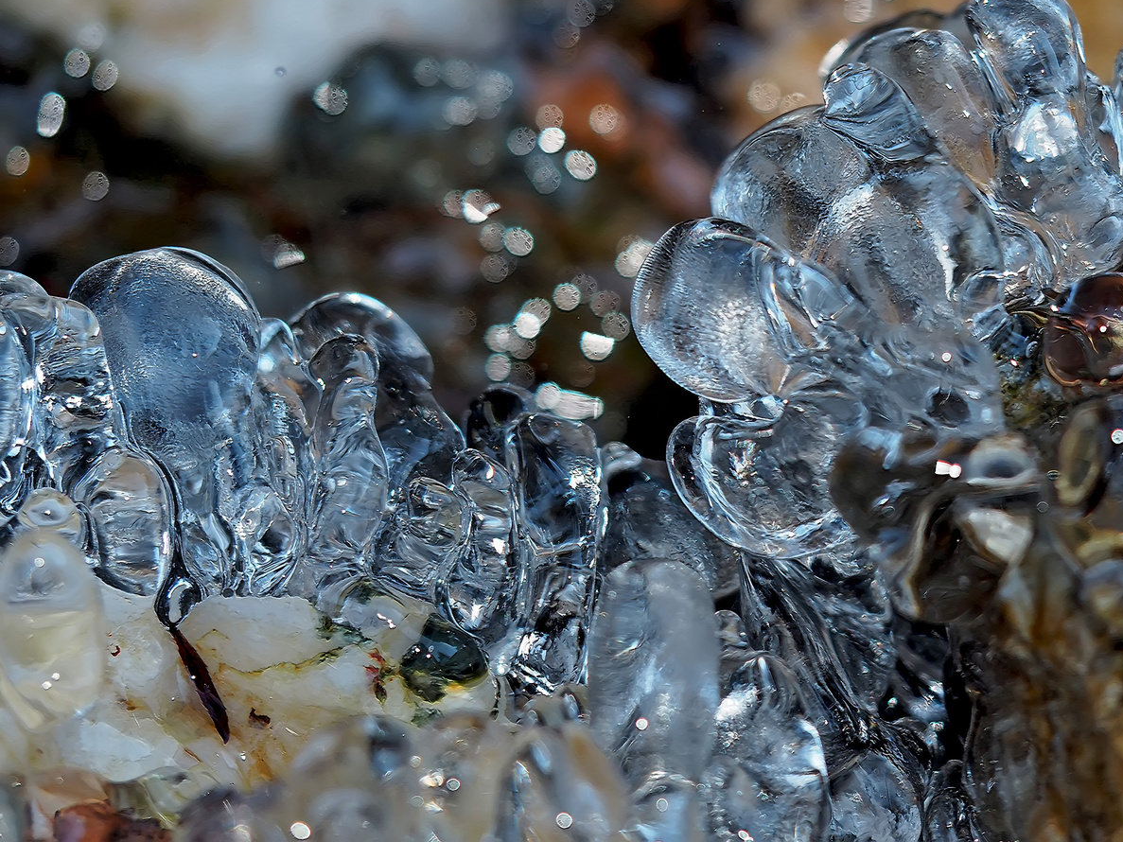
the depth at the clear ice lobe seen at 184,386? I need it in millimeters.
Answer:
about 173 mm
Estimate the distance from the camera to point 445,674. I need it in millimeters.
Answer:
about 170 mm
How far from the clear ice lobe seen at 184,386 is point 394,662? I need it in millimeters.
Answer:
about 31 mm
